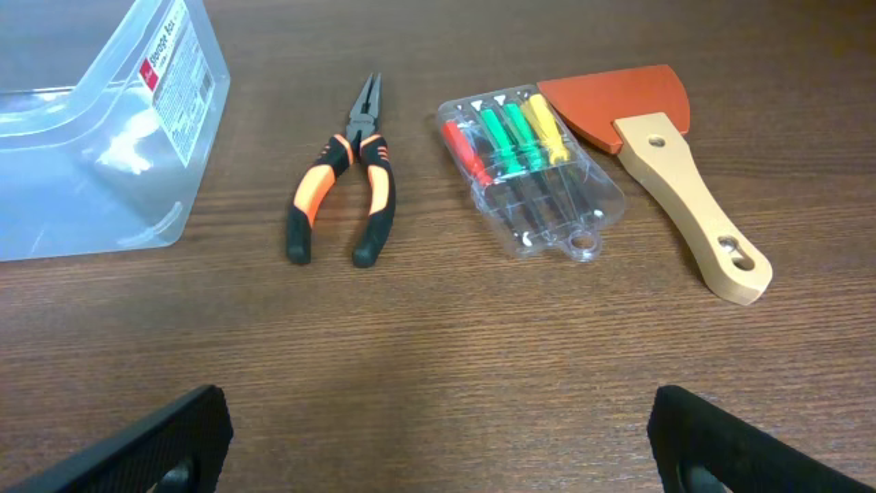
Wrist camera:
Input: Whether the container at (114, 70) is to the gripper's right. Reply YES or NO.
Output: NO
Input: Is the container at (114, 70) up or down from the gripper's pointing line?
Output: up
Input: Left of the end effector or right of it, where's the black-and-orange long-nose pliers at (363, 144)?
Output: left
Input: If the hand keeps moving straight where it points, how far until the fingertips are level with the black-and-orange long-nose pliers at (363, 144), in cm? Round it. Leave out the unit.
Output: 21
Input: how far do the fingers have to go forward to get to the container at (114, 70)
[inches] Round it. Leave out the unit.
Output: 5
